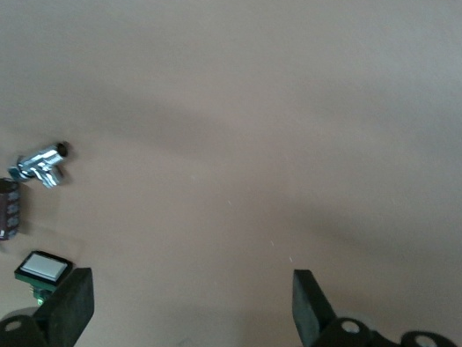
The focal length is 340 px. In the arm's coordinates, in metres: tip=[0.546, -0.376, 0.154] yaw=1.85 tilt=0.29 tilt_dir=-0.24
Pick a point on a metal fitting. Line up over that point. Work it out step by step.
Metal fitting: at (40, 165)
Where the gripper would land: (227, 170)
Gap right in the picture ≈ -0.176 m
Gap up in the picture ≈ 0.005 m
Picture right, in the arm's axes = (cos(yaw), sin(yaw)) = (cos(1.85), sin(1.85)) = (-0.276, 0.961)
Picture up, in the arm's axes = (-sin(yaw), cos(yaw)) = (-0.961, -0.276)
Move = gap right × picture right + gap up × picture up = -0.176 × (-0.276, 0.961) + 0.005 × (-0.961, -0.276) = (0.044, -0.171) m
Target = tip + move = (0.546, -0.376) + (0.044, -0.171) = (0.590, -0.547) m
Distance to move = √(0.044² + (-0.171)²) = 0.177 m
Lined up to begin with (within 0.02 m)? 0.177 ≥ 0.02, so no
